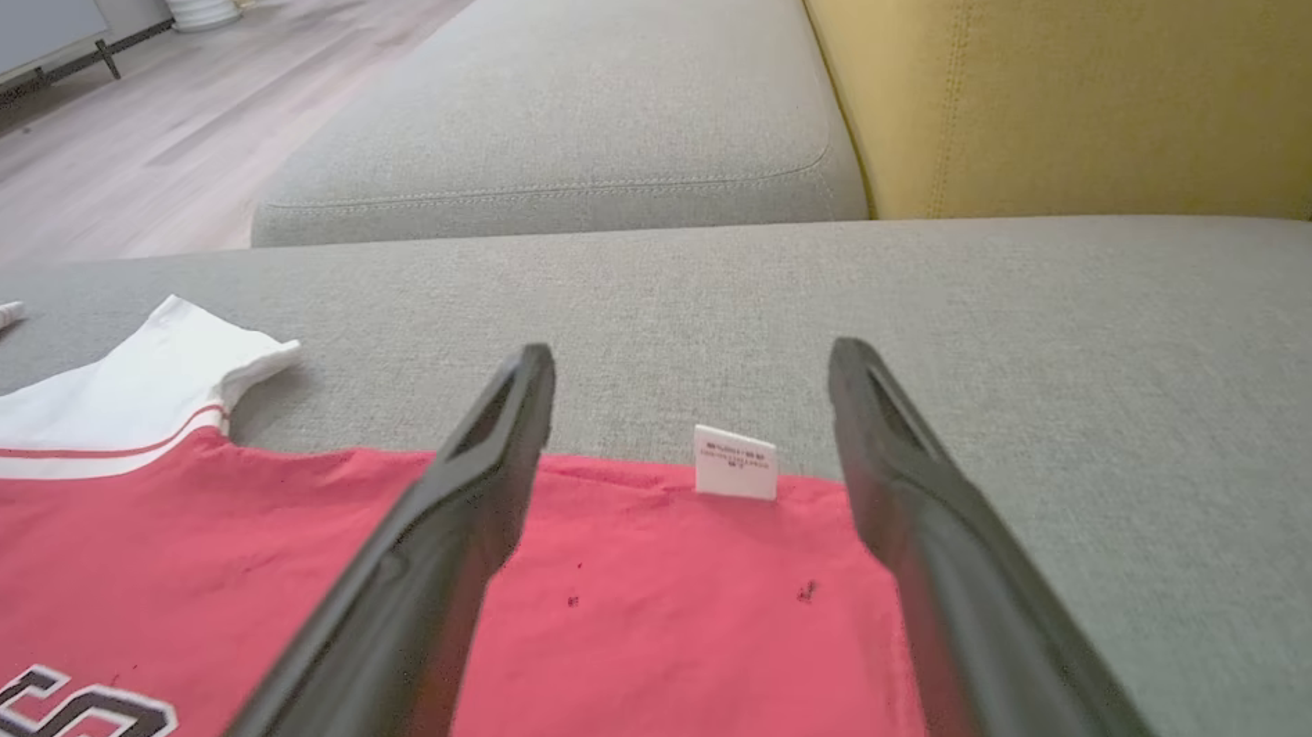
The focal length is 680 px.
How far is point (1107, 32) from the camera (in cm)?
41.3
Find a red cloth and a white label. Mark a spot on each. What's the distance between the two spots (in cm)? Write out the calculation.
Red cloth: pixel (680, 614), depth ≈ 19.9 cm
White label: pixel (736, 463), depth ≈ 22.4 cm
Gap across the image ≈ 4.3 cm
Depth gap = 22.4 - 19.9 = 2.5 cm
Distance = sqrt(gap across the image^2 + depth gap^2) = sqrt(4.3^2 + 2.5^2) = 5.0 cm
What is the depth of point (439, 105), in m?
0.662
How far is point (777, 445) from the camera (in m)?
0.253
